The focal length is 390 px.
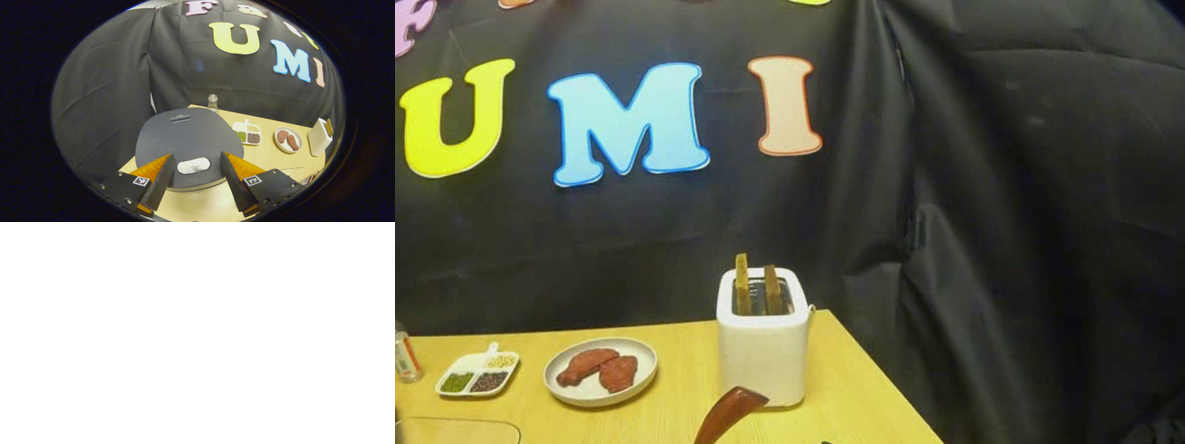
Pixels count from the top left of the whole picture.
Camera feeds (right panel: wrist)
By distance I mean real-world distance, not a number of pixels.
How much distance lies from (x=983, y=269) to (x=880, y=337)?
354 mm

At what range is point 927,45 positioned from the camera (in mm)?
928

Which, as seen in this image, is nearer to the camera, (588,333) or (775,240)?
(588,333)

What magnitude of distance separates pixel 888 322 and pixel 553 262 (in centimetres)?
88.4

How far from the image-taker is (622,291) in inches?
32.41

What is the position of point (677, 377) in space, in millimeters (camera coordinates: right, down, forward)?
(-181, 285, 551)

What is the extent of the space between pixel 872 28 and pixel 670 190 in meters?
0.823

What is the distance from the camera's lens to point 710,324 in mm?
763

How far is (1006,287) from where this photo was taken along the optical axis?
78.3 centimetres

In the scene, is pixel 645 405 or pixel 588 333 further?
pixel 588 333

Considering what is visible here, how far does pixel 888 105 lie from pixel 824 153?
0.842 feet

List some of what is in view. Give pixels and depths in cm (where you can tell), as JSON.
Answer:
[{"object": "small clear bottle", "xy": [398, 341]}, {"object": "white toaster", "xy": [763, 347], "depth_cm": 46.1}]

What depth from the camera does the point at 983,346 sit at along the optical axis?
798 mm

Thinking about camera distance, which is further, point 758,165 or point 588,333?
point 758,165

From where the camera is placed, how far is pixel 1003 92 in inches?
29.77

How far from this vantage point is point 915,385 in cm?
92.4

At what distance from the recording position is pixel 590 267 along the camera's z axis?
0.794 metres

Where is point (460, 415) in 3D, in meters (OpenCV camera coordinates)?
(-0.532, 0.330, 0.363)
